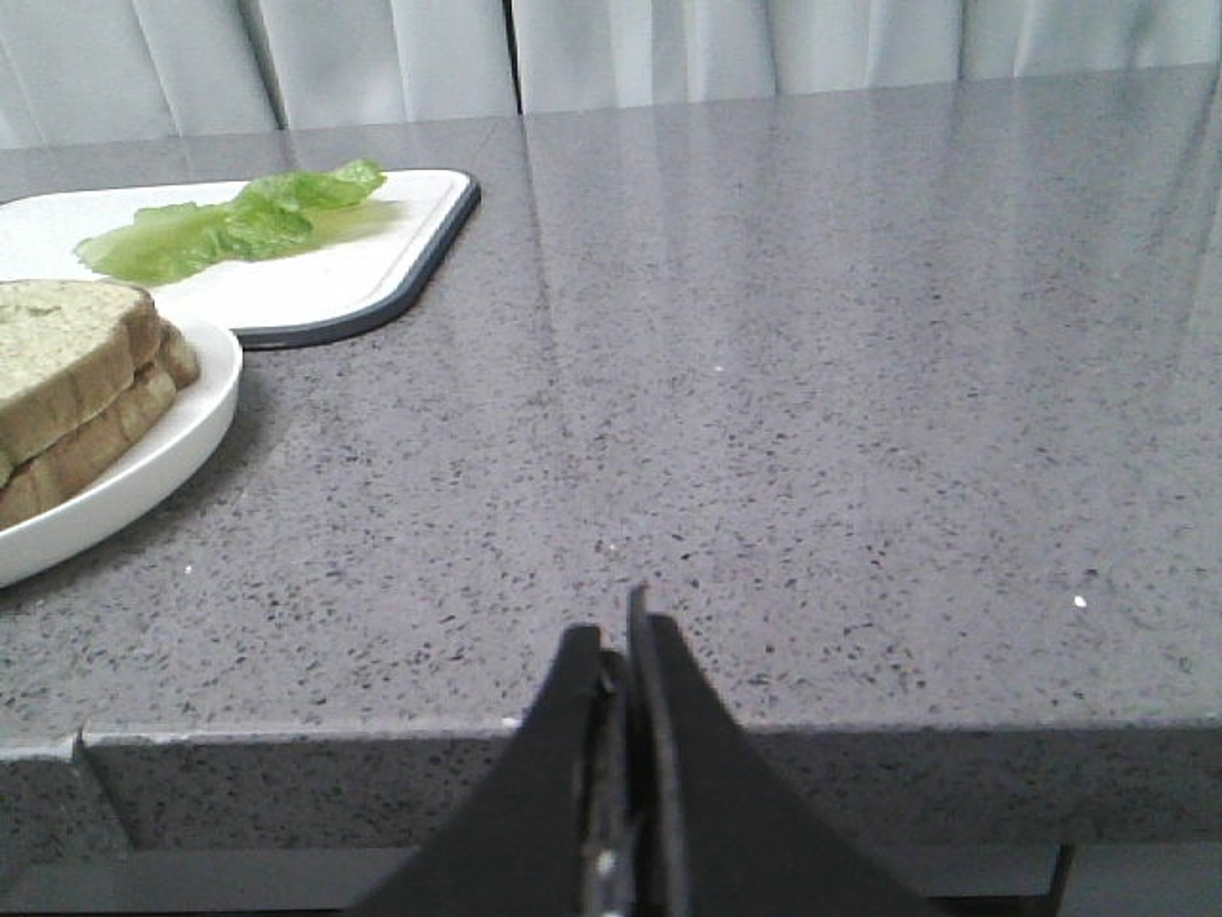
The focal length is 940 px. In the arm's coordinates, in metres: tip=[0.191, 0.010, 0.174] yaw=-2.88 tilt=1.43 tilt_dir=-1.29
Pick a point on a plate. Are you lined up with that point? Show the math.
Plate: pixel (188, 434)
Where the gripper would land if it went straight down: below the picture
Error right in the picture ≈ -0.131 m
Error up in the picture ≈ 0.155 m
Picture right, in the arm's axes = (cos(yaw), sin(yaw)) = (cos(-2.88), sin(-2.88)) = (-0.966, -0.259)
Picture up, in the arm's axes = (-sin(yaw), cos(yaw)) = (0.259, -0.966)
Move = error right × picture right + error up × picture up = -0.131 × (-0.966, -0.259) + 0.155 × (0.259, -0.966) = (0.167, -0.116) m
New position = tip + move = (0.191, 0.010) + (0.167, -0.116) = (0.358, -0.106) m
Length of the move = √(0.167² + (-0.116)²) = 0.203 m
Lined up (within 0.02 m)? 0.203 ≥ 0.02, so no
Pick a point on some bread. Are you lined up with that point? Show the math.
Bread: pixel (96, 363)
Where the gripper would land if it went straight down: below the picture
Error right in the picture ≈ -0.163 m
Error up in the picture ≈ 0.177 m
Picture right, in the arm's axes = (cos(yaw), sin(yaw)) = (cos(-2.88), sin(-2.88)) = (-0.966, -0.259)
Picture up, in the arm's axes = (-sin(yaw), cos(yaw)) = (0.259, -0.966)
Move = error right × picture right + error up × picture up = -0.163 × (-0.966, -0.259) + 0.177 × (0.259, -0.966) = (0.203, -0.129) m
New position = tip + move = (0.191, 0.010) + (0.203, -0.129) = (0.394, -0.119) m
Length of the move = √(0.203² + (-0.129)²) = 0.241 m
Lined up (within 0.02 m)? 0.241 ≥ 0.02, so no
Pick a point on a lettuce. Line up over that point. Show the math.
Lettuce: pixel (167, 243)
Where the gripper would land if it went straight down: below the picture
Error right in the picture ≈ -0.216 m
Error up in the picture ≈ 0.347 m
Picture right, in the arm's axes = (cos(yaw), sin(yaw)) = (cos(-2.88), sin(-2.88)) = (-0.966, -0.259)
Picture up, in the arm's axes = (-sin(yaw), cos(yaw)) = (0.259, -0.966)
Move = error right × picture right + error up × picture up = -0.216 × (-0.966, -0.259) + 0.347 × (0.259, -0.966) = (0.299, -0.279) m
New position = tip + move = (0.191, 0.010) + (0.299, -0.279) = (0.490, -0.269) m
Length of the move = √(0.299² + (-0.279)²) = 0.409 m
Already lined up (within 0.02 m)? 0.409 ≥ 0.02, so no
